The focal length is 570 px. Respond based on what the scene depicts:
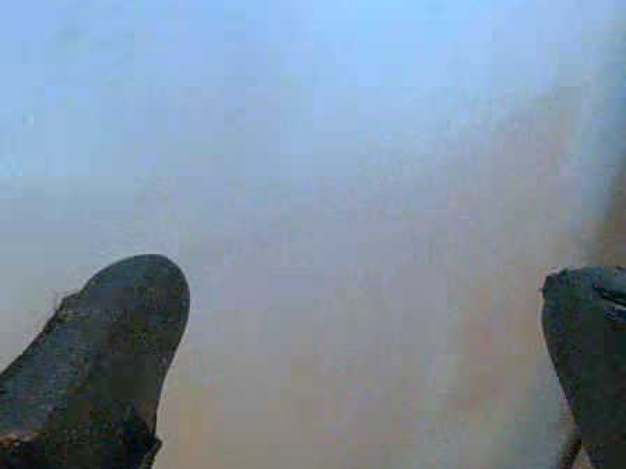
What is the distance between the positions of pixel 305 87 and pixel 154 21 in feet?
0.228

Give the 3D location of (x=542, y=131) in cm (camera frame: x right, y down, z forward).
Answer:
(13.4, -6.0, 33.2)

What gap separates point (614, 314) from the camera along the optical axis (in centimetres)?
7.7

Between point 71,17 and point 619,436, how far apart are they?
196 mm

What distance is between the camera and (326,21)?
23.2 centimetres

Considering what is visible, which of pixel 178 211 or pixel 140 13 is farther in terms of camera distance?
pixel 178 211

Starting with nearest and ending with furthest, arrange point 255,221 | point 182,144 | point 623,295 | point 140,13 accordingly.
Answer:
point 623,295
point 140,13
point 182,144
point 255,221

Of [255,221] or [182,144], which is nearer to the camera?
[182,144]

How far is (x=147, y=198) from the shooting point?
0.246m

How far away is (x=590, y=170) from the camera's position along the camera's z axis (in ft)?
1.230

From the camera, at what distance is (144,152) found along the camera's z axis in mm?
233

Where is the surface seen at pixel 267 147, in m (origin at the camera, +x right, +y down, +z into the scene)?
(-0.020, -0.039, 0.257)

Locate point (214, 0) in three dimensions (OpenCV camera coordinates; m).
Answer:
(-0.036, -0.085, 0.208)

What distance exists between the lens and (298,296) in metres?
0.326

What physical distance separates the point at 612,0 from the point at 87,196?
0.906ft

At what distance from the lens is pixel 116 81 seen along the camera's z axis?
211mm

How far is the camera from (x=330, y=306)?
0.345 meters

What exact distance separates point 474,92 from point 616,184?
0.172 meters

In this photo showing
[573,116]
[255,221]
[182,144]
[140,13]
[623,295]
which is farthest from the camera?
[573,116]

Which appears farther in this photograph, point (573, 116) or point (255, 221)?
point (573, 116)

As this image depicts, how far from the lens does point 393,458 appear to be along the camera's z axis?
0.521 meters

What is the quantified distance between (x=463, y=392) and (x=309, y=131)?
0.327 m

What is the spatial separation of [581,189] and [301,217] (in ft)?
0.691
